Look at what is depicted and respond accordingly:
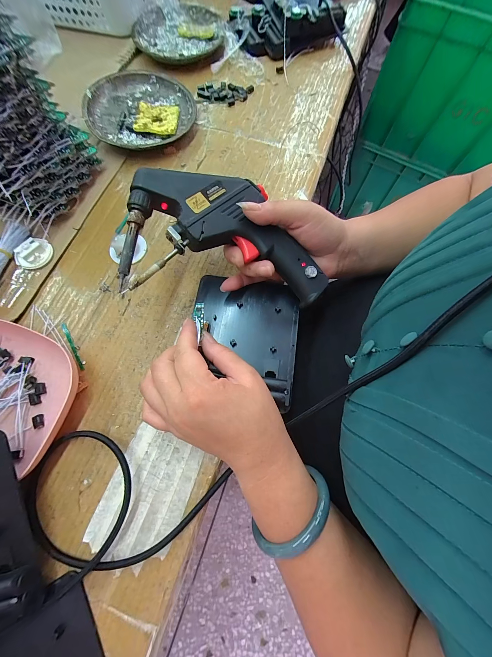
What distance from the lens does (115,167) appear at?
1.125 ft

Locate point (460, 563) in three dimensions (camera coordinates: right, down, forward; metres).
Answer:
(0.091, 0.100, 0.109)

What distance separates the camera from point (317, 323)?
298 mm

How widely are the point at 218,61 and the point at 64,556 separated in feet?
2.151

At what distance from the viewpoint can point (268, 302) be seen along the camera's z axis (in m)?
0.279

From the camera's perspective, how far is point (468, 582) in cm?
10.5

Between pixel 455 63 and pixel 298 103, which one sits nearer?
pixel 298 103

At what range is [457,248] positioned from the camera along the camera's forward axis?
175 millimetres

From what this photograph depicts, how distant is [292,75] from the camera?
411 millimetres

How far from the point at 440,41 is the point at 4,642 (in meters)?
1.240

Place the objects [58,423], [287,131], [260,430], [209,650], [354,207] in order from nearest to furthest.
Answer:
[260,430] < [58,423] < [287,131] < [209,650] < [354,207]

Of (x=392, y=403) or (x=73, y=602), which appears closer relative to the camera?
(x=392, y=403)

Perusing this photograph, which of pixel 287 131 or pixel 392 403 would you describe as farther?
pixel 287 131

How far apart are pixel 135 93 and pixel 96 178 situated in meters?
0.165

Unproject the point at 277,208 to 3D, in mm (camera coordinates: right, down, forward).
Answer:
(27, -104, 223)

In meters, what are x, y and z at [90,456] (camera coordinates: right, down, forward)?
(-0.141, 0.115, 0.232)

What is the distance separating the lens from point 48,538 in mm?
208

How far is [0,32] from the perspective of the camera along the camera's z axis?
21.0cm

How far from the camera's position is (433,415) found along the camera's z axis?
14.1cm

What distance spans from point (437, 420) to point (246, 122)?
43.5 cm

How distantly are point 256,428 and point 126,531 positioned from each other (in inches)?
5.79

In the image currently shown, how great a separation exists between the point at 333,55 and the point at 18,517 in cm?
70.3

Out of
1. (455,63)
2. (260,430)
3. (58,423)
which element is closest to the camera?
(260,430)
